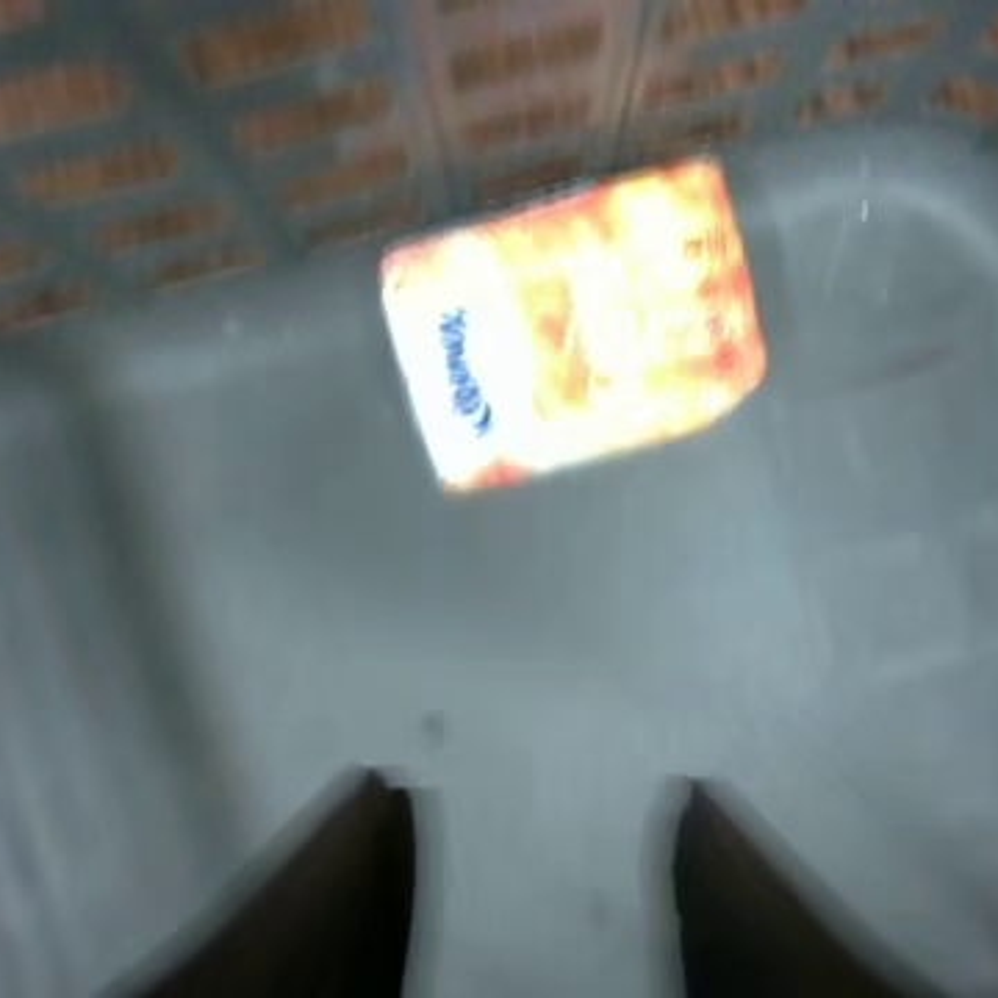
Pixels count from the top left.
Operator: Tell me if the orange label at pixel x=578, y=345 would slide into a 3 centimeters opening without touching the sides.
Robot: Nope
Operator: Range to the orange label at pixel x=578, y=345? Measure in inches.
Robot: 7.6 inches
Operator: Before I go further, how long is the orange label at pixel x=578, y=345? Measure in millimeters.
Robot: 78 millimeters
